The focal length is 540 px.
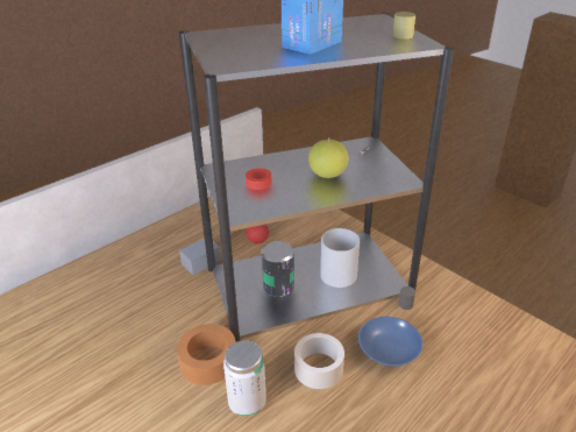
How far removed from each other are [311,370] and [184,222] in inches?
25.33

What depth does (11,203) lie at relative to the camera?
1235mm

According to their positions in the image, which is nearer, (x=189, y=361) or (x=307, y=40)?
(x=307, y=40)

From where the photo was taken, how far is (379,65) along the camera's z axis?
1.165m

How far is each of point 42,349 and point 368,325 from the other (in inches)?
26.84

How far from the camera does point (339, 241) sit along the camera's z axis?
50.97 inches

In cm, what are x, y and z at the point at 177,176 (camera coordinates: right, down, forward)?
(-31.3, -11.3, 153.1)

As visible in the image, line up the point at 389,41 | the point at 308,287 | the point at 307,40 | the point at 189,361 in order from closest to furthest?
the point at 307,40
the point at 389,41
the point at 189,361
the point at 308,287

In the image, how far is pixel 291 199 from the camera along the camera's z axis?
1.054m

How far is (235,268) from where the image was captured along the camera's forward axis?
1327 millimetres

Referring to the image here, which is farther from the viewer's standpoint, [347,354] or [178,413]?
[347,354]

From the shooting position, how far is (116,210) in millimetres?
1439

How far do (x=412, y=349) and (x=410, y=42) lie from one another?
2.008 feet

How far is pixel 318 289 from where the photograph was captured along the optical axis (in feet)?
4.137

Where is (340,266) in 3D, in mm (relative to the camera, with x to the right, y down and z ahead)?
(120, 114, 1227)

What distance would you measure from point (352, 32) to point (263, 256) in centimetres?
51.0

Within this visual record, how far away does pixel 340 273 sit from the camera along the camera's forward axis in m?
1.239
